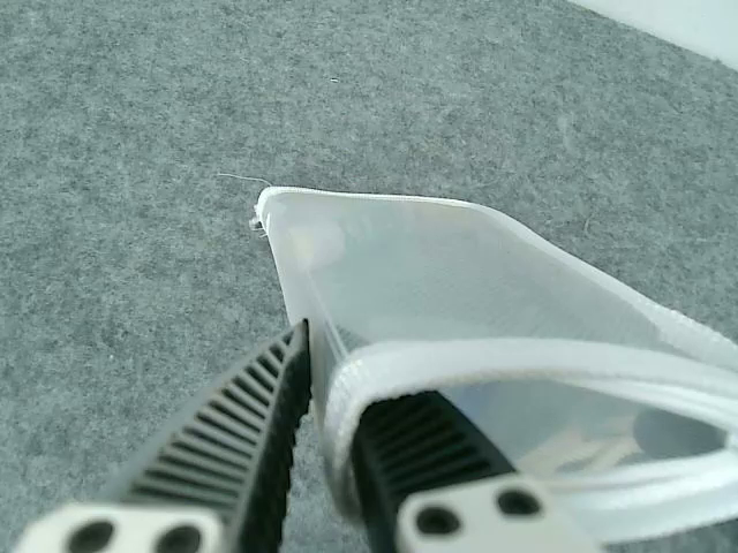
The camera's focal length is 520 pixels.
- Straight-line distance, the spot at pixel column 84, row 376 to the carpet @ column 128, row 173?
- 12.3 cm
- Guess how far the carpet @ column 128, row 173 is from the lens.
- 31.4 cm
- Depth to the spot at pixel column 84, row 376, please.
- 26.5 cm
